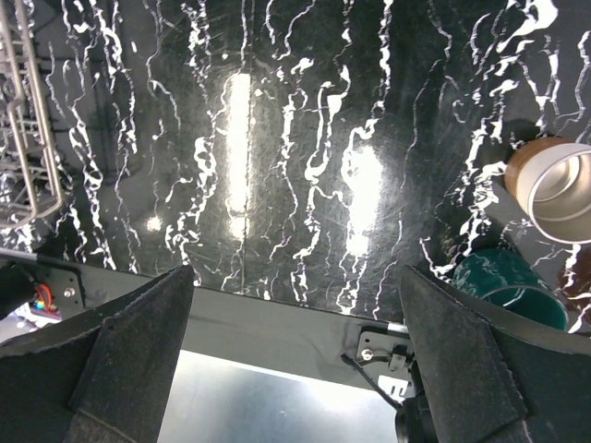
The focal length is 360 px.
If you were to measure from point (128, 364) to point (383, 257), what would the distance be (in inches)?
14.17

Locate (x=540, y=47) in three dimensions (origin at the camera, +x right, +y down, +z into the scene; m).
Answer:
(0.212, -0.156, 0.313)

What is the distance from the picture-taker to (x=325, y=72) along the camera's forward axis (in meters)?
0.355

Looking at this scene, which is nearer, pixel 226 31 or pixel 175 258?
pixel 226 31

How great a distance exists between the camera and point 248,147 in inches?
15.81

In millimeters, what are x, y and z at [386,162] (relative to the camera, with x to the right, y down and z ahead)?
(92, -66, 379)

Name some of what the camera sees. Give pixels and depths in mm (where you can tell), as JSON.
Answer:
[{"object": "cream cup", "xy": [559, 189], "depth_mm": 347}, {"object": "rack", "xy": [28, 138]}]

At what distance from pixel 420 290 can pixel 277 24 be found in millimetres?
317

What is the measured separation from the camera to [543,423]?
0.213 ft

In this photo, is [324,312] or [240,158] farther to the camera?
[324,312]

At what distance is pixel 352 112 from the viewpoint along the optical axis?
36.5 centimetres

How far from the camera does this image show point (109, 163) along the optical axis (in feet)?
1.461

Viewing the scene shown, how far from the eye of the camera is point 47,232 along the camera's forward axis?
1.675ft

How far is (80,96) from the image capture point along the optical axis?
0.417 m

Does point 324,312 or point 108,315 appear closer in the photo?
point 108,315

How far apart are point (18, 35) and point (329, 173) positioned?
1.240 feet

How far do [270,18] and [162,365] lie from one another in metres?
0.336

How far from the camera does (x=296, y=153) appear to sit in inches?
15.51
